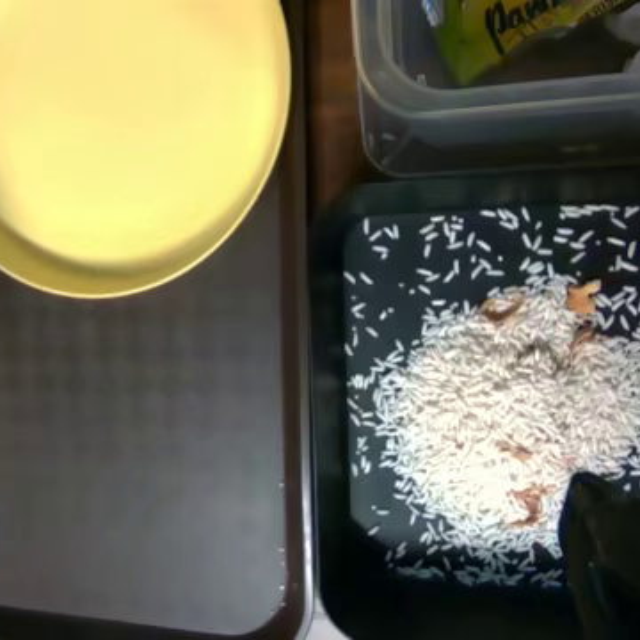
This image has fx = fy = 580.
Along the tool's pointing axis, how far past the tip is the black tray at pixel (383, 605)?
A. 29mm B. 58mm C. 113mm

C.

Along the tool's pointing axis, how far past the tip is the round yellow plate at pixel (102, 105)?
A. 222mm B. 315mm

A.

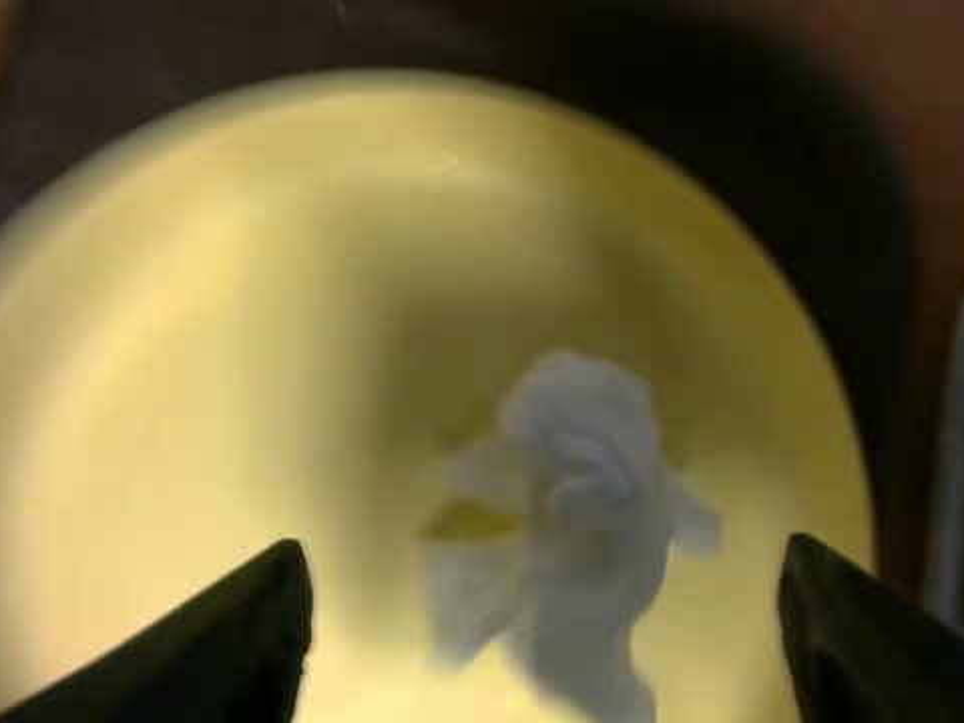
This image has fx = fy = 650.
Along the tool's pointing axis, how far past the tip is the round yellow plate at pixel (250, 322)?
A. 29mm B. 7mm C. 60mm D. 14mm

C.

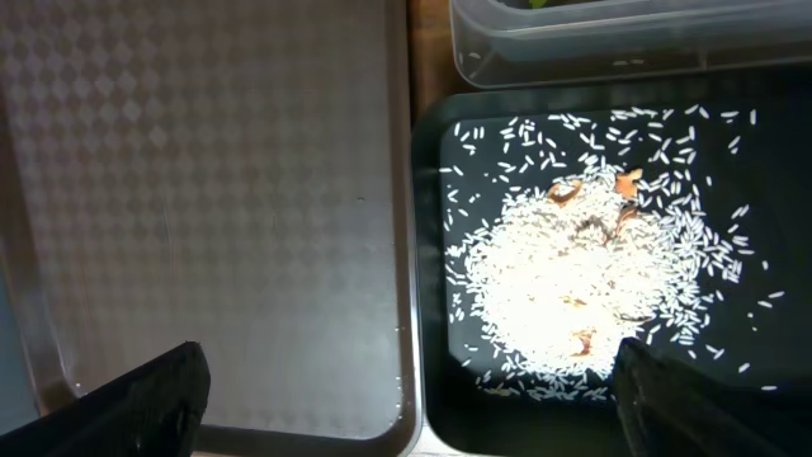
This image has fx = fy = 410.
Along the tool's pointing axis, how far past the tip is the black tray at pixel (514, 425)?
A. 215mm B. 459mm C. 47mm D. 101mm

D.

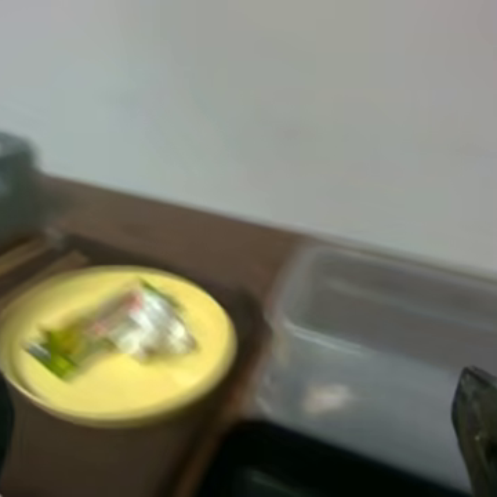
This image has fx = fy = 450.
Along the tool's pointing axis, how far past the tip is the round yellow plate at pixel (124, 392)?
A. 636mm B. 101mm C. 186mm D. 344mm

C.

